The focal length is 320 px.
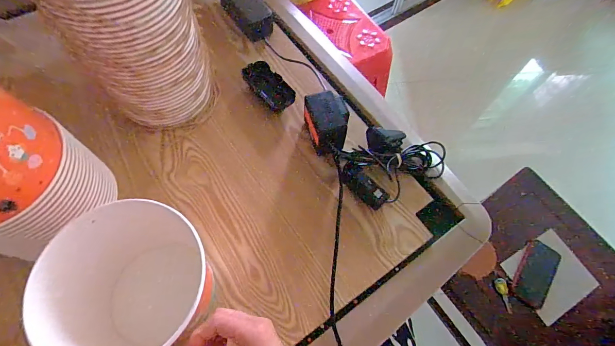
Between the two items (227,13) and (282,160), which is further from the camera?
(227,13)

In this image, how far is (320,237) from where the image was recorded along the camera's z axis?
0.461 m

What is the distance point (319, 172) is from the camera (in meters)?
0.513

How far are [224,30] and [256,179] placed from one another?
323 millimetres

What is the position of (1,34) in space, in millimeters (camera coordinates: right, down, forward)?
(-516, -234, 539)

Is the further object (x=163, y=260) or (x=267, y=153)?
(x=267, y=153)

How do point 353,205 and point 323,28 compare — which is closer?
point 353,205

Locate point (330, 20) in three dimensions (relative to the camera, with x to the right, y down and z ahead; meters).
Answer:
(0.067, -0.448, 0.939)

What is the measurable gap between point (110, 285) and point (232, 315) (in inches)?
5.97

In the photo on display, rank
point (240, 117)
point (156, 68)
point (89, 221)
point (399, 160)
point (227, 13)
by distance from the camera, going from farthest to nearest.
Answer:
point (227, 13) → point (240, 117) → point (399, 160) → point (156, 68) → point (89, 221)

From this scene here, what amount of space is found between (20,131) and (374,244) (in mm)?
437

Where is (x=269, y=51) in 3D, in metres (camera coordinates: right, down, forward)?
(-0.074, -0.237, 0.624)

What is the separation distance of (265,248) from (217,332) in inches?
6.87

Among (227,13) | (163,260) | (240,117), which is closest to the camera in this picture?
(163,260)

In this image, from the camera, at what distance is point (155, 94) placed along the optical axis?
1.557 feet

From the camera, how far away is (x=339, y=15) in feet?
3.126

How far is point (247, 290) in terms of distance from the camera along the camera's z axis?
0.435 m

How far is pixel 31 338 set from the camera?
11.05 inches

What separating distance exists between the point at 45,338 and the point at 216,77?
0.438m

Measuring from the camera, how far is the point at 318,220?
18.61 inches

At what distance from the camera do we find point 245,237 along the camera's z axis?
467 millimetres

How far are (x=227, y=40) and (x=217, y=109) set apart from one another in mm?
160

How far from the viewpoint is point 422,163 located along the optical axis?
20.36 inches
